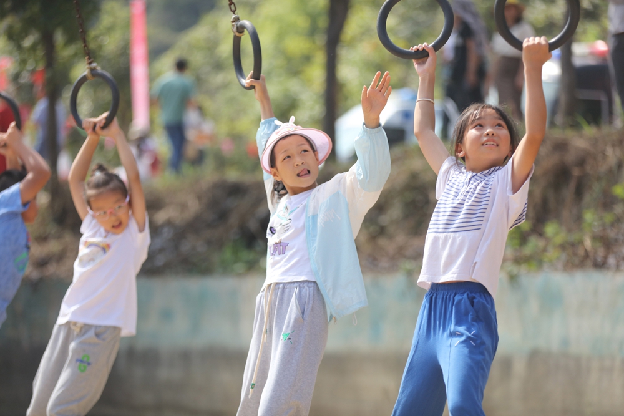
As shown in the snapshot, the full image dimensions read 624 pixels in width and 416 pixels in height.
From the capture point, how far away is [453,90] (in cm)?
1449

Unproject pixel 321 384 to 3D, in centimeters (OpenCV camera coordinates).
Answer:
(7, 138, 1112)

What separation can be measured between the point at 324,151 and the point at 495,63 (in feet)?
26.5

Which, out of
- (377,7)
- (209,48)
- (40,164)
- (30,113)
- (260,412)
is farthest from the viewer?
(209,48)

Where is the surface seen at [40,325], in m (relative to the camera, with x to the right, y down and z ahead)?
(-2.61, 1.13, 13.65)

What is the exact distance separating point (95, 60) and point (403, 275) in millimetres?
6652

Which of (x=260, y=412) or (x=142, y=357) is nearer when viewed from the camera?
(x=260, y=412)

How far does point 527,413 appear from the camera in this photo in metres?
9.50

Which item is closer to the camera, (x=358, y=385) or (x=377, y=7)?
(x=358, y=385)

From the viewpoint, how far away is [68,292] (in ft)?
26.1

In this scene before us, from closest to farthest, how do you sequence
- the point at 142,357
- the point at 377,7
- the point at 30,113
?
1. the point at 142,357
2. the point at 30,113
3. the point at 377,7

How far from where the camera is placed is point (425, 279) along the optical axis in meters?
5.93

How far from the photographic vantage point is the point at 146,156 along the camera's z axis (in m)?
21.9

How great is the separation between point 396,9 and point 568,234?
24221 millimetres

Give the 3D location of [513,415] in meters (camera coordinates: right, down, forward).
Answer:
(1.36, 1.40, 9.59)

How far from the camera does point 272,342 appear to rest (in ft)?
21.0

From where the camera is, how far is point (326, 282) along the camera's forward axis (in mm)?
6309

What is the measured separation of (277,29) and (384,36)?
1490 inches

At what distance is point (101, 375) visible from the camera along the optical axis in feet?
25.8

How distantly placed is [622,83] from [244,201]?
217 inches

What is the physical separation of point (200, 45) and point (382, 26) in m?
46.3

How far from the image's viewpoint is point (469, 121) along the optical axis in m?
6.18
